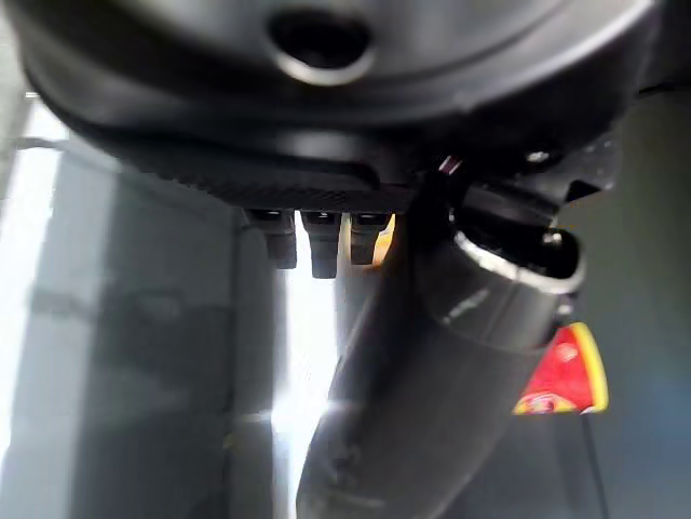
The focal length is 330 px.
Along the viewing direction, how far away is point x=450, y=429? Tell me briefly.
Estimated at 7.3 centimetres.
What is the Euclidean distance between point x=455, y=230 and point x=439, y=394? Tell me briefly.
Roughly 3.5 centimetres in a straight line.
I want to know how far point x=439, y=394 is from the camera. Answer in a sentence.
It's roughly 7.1 centimetres from the lens.
So how far is point x=523, y=211 from point x=502, y=382? Answer in a sentence.
The distance is about 3.5 centimetres.
